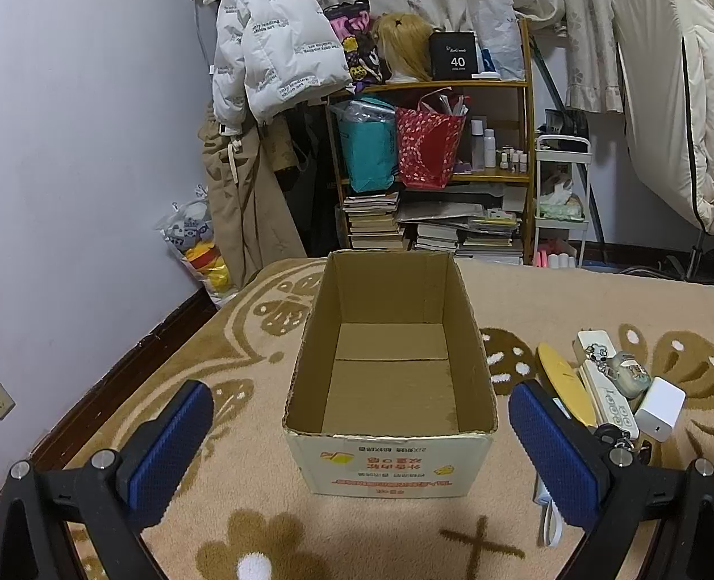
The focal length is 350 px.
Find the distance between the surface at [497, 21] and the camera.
Roughly 782 mm.
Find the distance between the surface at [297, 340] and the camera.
Roughly 479 mm.
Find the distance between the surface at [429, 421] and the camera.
Roughly 328 mm.
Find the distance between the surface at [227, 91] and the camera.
Roughly 861 mm.
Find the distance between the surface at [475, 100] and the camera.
Roughly 1091 mm.
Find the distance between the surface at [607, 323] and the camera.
Roughly 401 mm.
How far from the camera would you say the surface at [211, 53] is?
Roughly 1169 mm.
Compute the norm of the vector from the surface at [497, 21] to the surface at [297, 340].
Roughly 1077 mm.
